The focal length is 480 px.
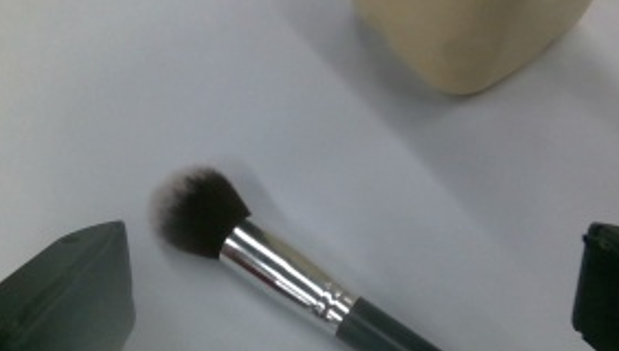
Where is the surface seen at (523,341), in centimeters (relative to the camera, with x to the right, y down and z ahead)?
(7.6, 5.9, 16.5)

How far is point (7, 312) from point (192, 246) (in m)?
0.119

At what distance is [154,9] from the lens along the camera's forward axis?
246mm

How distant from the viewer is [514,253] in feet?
0.585

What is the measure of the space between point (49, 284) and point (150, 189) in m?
0.141

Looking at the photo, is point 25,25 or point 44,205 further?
point 25,25

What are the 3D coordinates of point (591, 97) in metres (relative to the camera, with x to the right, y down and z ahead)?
(0.118, -0.032, 0.201)

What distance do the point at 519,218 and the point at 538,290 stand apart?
28 millimetres

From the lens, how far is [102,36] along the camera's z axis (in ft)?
0.797

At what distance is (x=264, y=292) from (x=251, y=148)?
0.064m

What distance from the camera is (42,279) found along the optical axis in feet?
0.226

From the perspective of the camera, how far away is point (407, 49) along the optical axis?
0.205m

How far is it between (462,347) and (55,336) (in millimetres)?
141

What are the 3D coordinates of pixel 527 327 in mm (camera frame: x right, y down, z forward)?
(79, 55, 167)

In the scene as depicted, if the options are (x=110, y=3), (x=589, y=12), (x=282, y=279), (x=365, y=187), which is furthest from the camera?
(x=110, y=3)

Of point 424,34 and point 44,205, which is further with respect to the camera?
point 44,205

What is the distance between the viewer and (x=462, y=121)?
0.203 m

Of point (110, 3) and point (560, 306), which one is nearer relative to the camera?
point (560, 306)

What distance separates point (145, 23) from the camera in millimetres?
243

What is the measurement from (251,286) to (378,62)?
0.114m

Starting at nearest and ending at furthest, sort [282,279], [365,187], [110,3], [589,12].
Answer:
[282,279] < [365,187] < [589,12] < [110,3]

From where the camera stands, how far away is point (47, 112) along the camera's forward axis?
0.227m

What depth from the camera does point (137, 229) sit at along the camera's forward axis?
0.650ft
